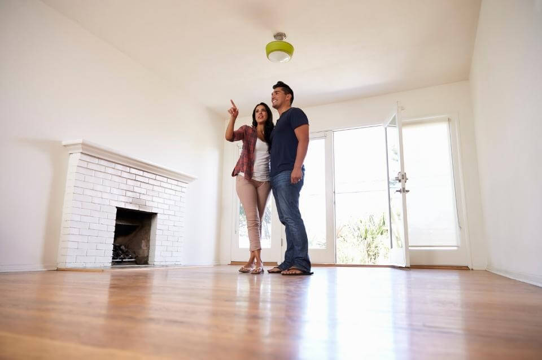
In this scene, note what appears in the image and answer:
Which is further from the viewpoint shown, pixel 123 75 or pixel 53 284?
pixel 123 75

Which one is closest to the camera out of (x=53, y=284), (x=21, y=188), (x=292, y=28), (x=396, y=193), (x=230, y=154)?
(x=53, y=284)

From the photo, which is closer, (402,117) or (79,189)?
(79,189)

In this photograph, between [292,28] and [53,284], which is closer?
[53,284]

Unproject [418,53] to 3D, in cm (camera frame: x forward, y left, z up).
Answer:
(398, -168, 145)

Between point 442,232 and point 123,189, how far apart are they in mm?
3828

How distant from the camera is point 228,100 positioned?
5.23 m

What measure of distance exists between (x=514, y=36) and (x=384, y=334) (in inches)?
97.6

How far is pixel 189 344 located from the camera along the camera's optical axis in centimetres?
49

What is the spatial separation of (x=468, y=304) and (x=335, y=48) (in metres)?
3.43

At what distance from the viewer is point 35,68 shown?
3064mm

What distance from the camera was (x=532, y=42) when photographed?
1889mm

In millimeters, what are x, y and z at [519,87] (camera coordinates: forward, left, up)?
(2174, -1549, 576)

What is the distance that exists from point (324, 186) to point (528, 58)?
3.35 metres

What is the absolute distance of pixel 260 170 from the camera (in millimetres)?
2541

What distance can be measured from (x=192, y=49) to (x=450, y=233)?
12.6ft

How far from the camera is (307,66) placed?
4242 millimetres

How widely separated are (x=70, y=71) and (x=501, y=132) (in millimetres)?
3897

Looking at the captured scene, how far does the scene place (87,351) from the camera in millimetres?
448

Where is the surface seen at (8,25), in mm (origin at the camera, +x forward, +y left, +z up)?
(2877, 2171, 1280)

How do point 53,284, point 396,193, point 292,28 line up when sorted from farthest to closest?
point 396,193 → point 292,28 → point 53,284

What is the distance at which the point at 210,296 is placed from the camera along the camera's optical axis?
41.8 inches

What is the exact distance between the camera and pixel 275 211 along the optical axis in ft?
17.5
